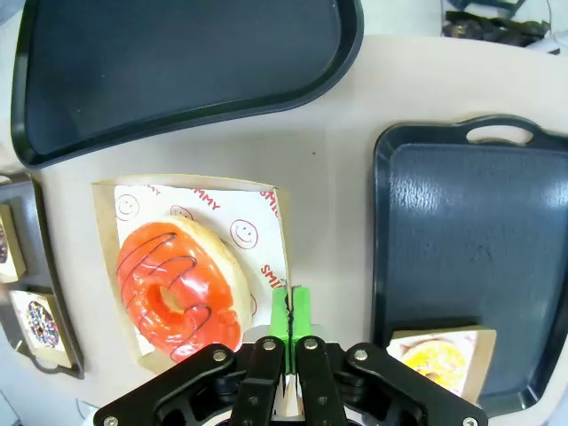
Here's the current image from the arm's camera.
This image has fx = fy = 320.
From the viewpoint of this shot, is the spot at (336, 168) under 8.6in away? no
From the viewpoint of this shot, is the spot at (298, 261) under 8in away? no
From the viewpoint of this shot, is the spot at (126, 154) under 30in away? yes
